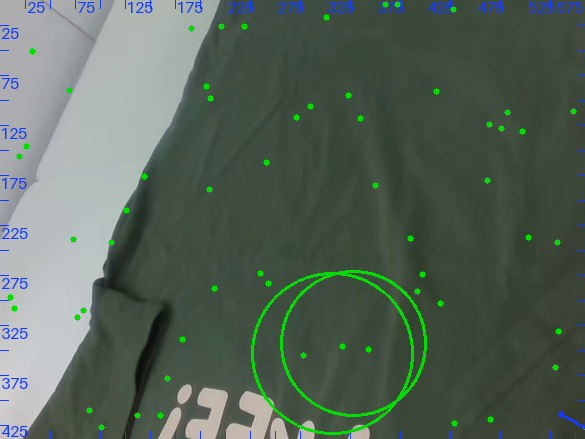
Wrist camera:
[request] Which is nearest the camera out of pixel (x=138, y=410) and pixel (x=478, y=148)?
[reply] pixel (x=478, y=148)
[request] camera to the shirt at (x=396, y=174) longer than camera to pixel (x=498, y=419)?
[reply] Yes.
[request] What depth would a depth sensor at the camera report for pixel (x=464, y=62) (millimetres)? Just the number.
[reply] 440
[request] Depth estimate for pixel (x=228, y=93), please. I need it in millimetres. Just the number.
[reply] 629
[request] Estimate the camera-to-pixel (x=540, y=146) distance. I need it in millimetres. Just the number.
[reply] 369
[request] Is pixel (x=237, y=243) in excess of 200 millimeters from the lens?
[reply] Yes.
